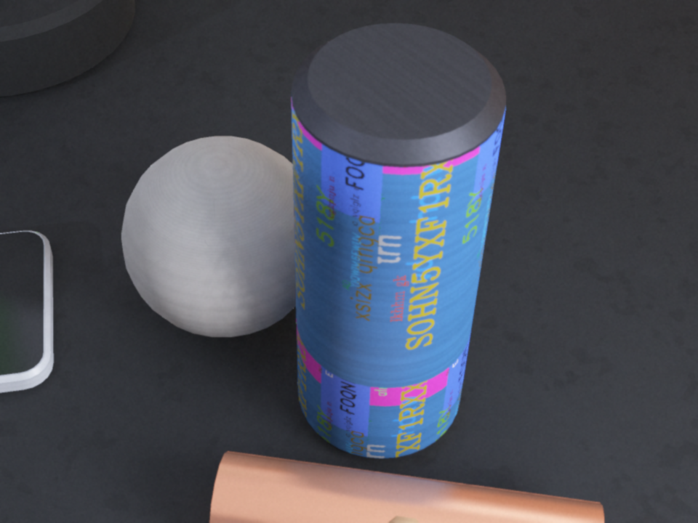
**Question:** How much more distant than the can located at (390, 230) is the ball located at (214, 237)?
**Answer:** approx. 0.066 meters

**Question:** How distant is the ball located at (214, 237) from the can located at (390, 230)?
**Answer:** approx. 0.083 meters

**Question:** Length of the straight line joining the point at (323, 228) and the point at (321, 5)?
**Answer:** approx. 0.260 meters

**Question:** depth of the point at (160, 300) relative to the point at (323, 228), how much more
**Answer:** approx. 0.071 meters

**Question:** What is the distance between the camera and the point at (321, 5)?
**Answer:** approx. 0.526 meters

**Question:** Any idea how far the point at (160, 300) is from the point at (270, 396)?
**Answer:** approx. 0.050 meters

